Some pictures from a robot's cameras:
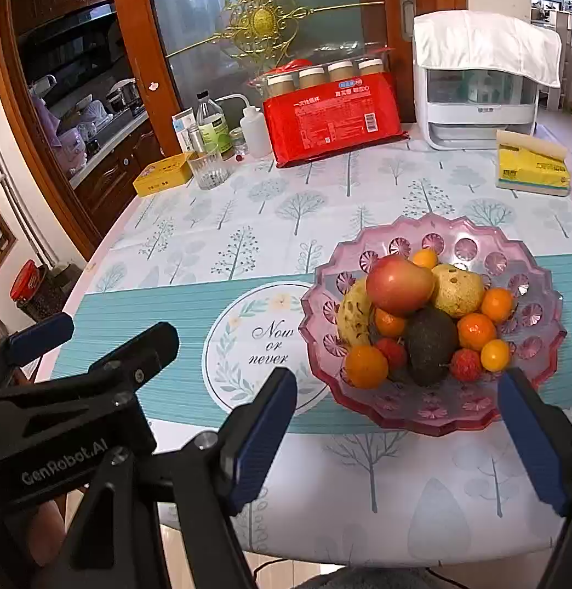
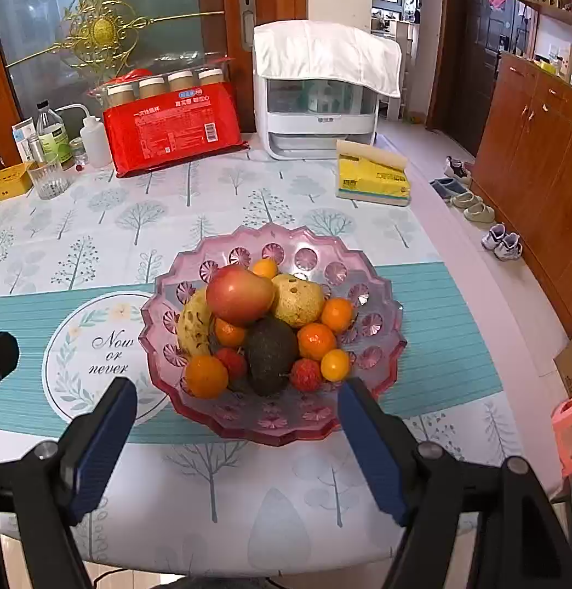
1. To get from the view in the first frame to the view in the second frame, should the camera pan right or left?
right
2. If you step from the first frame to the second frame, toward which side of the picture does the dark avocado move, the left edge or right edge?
left edge
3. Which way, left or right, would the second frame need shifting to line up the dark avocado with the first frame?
right
